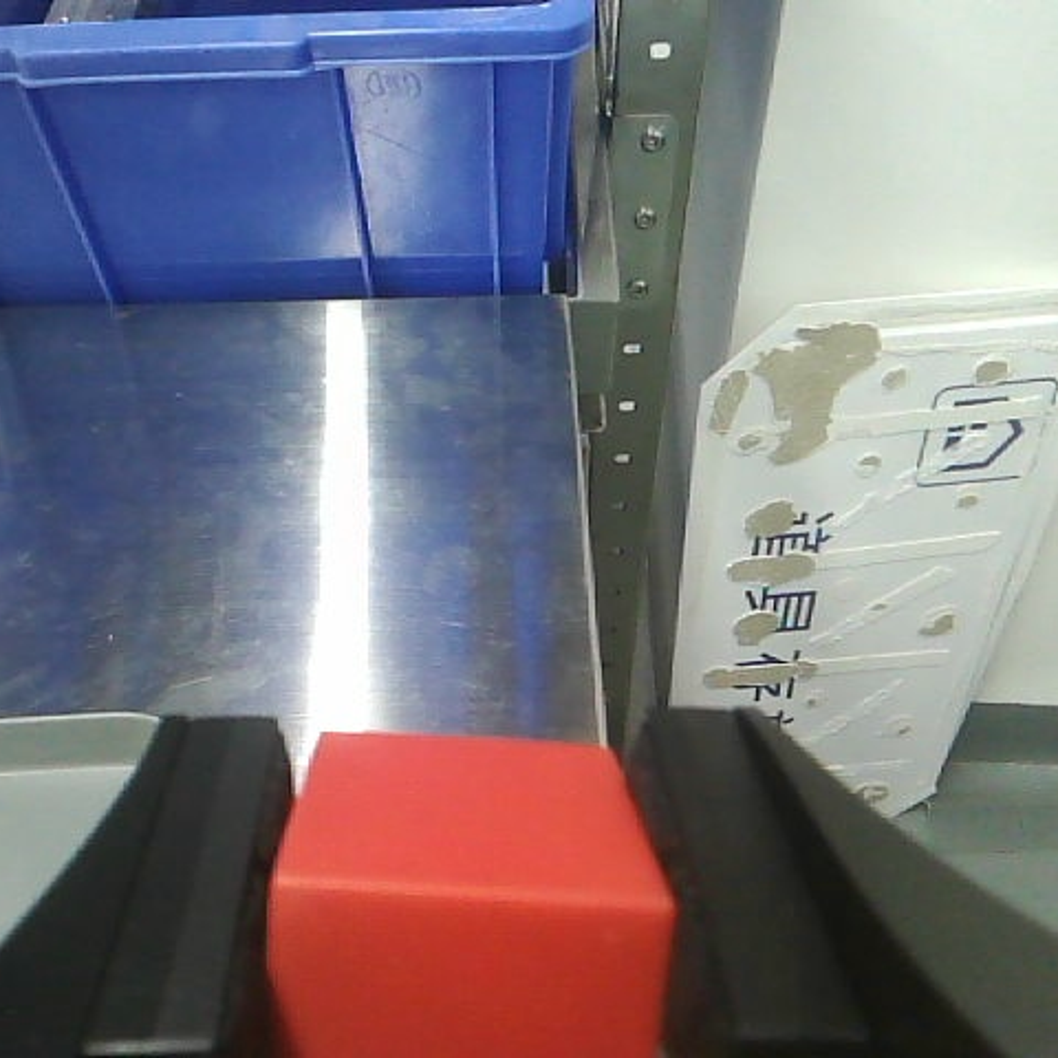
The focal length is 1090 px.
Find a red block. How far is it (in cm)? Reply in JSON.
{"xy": [474, 904], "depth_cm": 8.6}
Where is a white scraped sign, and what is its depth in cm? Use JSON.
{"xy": [887, 441], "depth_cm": 87.9}
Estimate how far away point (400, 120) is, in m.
0.493
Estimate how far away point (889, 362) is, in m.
0.832
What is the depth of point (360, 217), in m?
0.533
